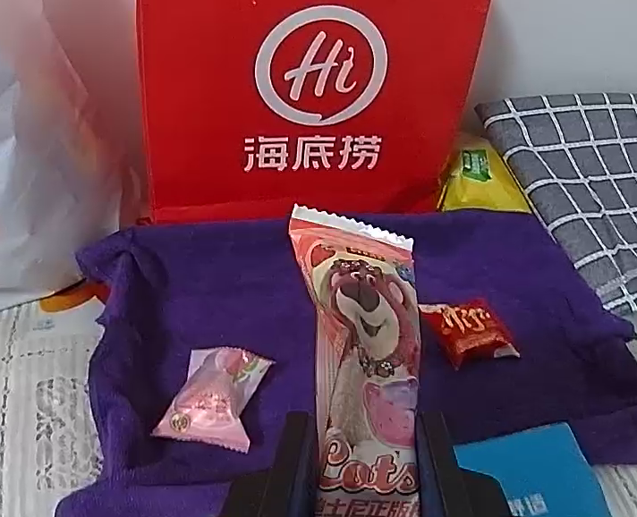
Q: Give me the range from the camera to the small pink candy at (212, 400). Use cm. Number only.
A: 28.8
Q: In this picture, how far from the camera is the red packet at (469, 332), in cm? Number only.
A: 34.7
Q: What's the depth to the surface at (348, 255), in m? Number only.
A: 0.137
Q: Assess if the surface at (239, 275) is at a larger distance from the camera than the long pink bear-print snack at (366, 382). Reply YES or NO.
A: YES
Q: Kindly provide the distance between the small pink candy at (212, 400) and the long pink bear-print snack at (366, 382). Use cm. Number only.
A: 19.6
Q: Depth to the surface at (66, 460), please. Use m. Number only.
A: 0.272
